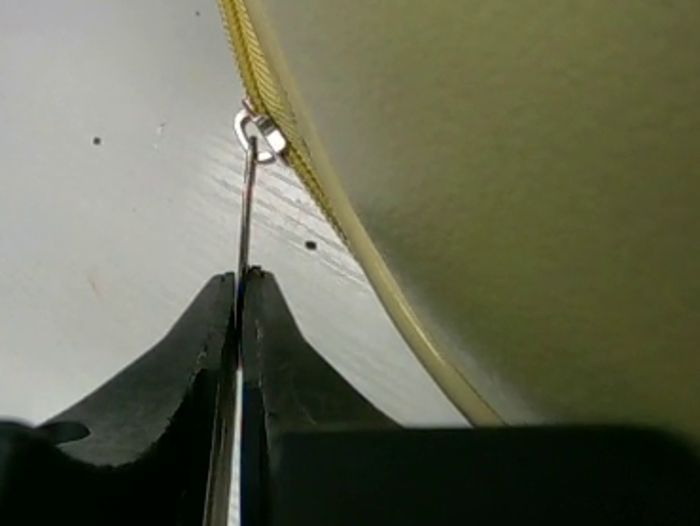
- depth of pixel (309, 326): 24 centimetres
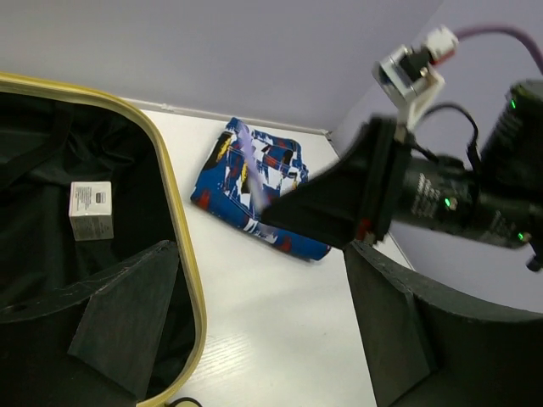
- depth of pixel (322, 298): 61 centimetres
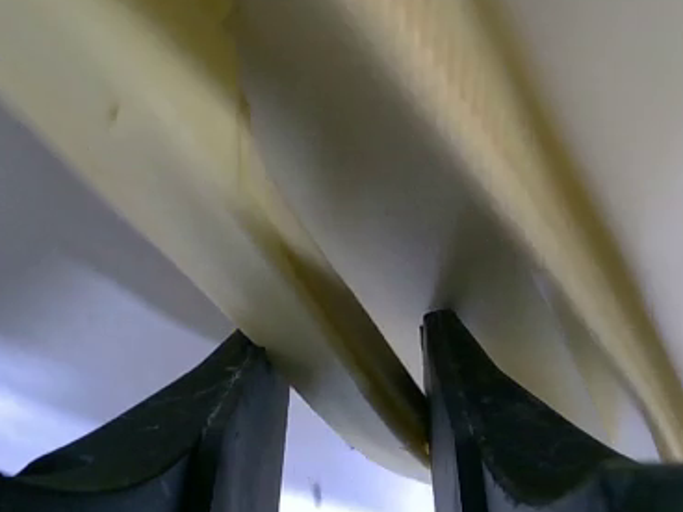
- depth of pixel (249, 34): 11 centimetres
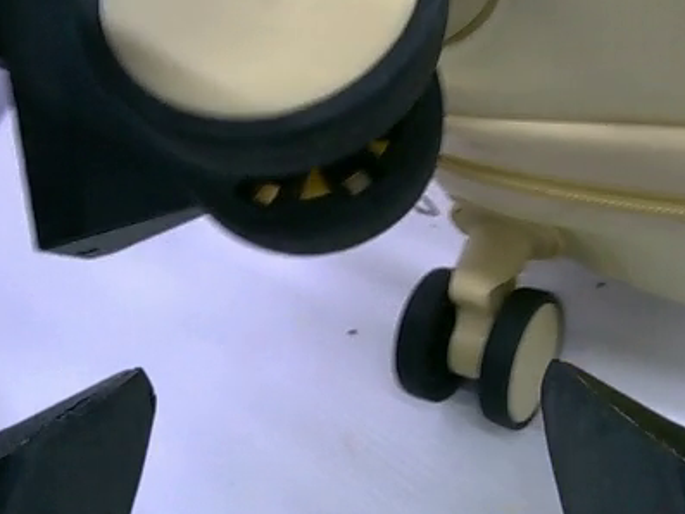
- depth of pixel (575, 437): 12 centimetres
